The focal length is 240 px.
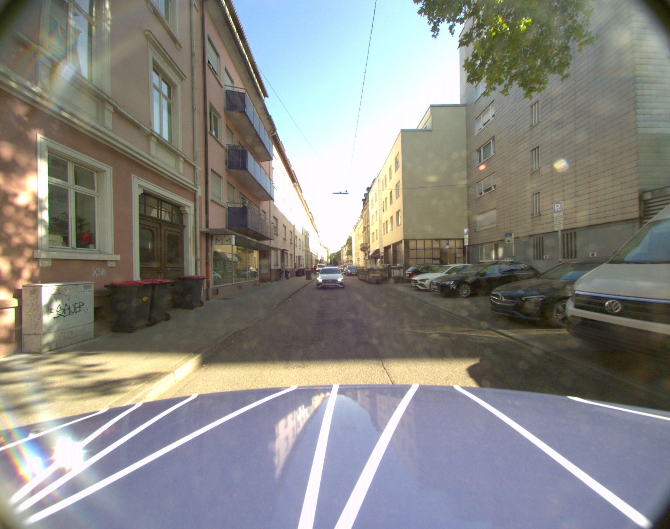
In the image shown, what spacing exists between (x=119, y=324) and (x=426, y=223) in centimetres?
2169

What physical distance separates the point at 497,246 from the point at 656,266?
1999 centimetres

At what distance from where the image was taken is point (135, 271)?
5965mm

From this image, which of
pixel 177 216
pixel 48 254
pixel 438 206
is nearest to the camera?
pixel 48 254

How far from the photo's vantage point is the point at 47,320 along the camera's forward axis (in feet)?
12.4

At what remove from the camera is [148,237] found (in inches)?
265

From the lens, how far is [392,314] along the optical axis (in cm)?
782

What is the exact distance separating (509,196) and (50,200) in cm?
2170

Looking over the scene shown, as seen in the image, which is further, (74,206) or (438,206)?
(438,206)

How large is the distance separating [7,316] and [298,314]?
19.5ft

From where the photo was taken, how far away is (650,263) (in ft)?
11.7

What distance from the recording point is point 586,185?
1149 centimetres

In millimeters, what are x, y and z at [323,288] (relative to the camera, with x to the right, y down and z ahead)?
(-805, 1358, 14787)

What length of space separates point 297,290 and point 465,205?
17.4 m

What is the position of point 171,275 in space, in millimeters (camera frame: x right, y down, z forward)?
(-5330, 263, 7613)

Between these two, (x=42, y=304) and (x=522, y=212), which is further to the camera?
(x=522, y=212)

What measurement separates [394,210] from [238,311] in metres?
20.6

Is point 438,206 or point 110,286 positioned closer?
point 110,286

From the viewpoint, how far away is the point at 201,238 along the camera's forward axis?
891 cm

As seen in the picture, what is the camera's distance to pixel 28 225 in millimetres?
3886

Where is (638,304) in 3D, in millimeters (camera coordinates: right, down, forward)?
(3795, 464, 2956)

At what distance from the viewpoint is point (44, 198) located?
4.25 m

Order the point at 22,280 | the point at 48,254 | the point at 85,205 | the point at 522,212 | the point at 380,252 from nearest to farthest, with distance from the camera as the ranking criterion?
the point at 22,280 < the point at 48,254 < the point at 85,205 < the point at 522,212 < the point at 380,252
